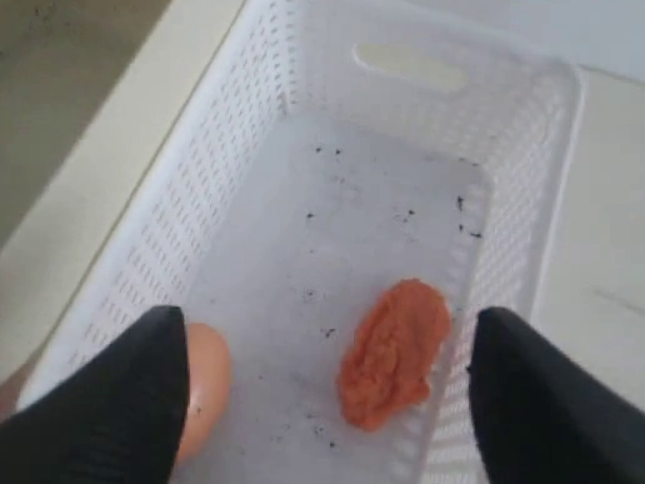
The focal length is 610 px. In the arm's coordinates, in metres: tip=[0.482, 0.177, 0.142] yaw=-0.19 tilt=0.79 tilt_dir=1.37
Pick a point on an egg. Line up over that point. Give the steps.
Egg: pixel (203, 384)
Where the gripper would land: (317, 415)
Gap right in the picture ≈ -0.044 m
Gap up in the picture ≈ 0.008 m
Picture right, in the arm's axes = (cos(yaw), sin(yaw)) = (cos(-0.19), sin(-0.19)) = (0.982, -0.189)
Picture up, in the arm's axes = (-sin(yaw), cos(yaw)) = (0.189, 0.982)
Move = gap right × picture right + gap up × picture up = -0.044 × (0.982, -0.189) + 0.008 × (0.189, 0.982) = (-0.042, 0.016) m
Target = tip + move = (0.482, 0.177) + (-0.042, 0.016) = (0.440, 0.193) m
Distance to move = √((-0.042)² + 0.016²) = 0.045 m
Lined up already (within 0.02 m)? 0.045 ≥ 0.02, so no
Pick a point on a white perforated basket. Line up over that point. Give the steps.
White perforated basket: pixel (529, 154)
Where the gripper would land: (317, 415)
Gap right in the picture ≈ 0.094 m
Gap up in the picture ≈ 0.109 m
Picture right, in the arm's axes = (cos(yaw), sin(yaw)) = (cos(-0.19), sin(-0.19)) = (0.982, -0.189)
Picture up, in the arm's axes = (-sin(yaw), cos(yaw)) = (0.189, 0.982)
Move = gap right × picture right + gap up × picture up = 0.094 × (0.982, -0.189) + 0.109 × (0.189, 0.982) = (0.113, 0.089) m
Target = tip + move = (0.482, 0.177) + (0.113, 0.089) = (0.595, 0.266) m
Distance to move = √(0.113² + 0.089²) = 0.144 m
Lined up already (within 0.02 m)? 0.144 ≥ 0.02, so no
